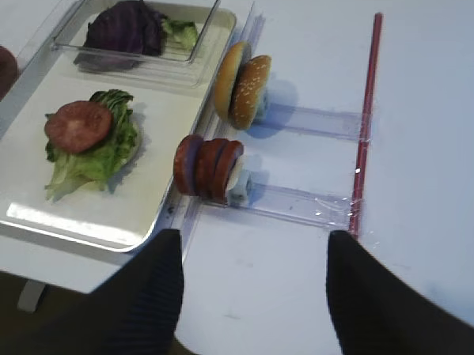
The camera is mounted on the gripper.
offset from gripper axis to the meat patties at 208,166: 43 mm to the left; 72 mm down.
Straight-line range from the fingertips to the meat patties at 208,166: 251 mm.
